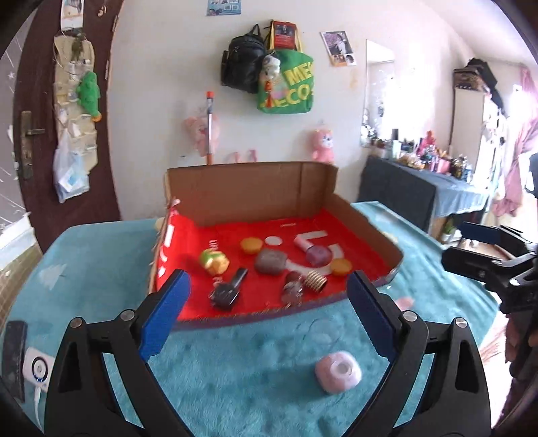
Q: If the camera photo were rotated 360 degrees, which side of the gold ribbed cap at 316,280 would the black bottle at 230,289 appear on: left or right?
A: left
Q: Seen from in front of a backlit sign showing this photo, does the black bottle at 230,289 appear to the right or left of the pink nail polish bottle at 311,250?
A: left
